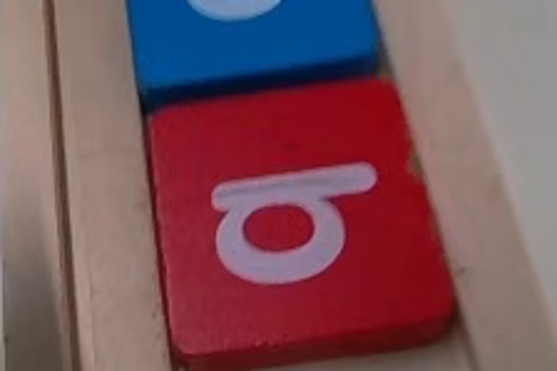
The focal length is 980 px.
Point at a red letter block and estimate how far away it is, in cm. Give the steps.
Pixel: (297, 235)
Endpoints: (159, 243), (428, 206)
Span in pixels = √((428 - 159)² + (243 - 206)²) = 272 px
Actual span ≈ 3.2 cm
Distance = focal length × actual span / span in pixels = 980 × 3.2 / 272 = 11.5 cm
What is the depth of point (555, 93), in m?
0.133
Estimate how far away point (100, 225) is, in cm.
12.3
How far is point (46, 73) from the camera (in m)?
0.134
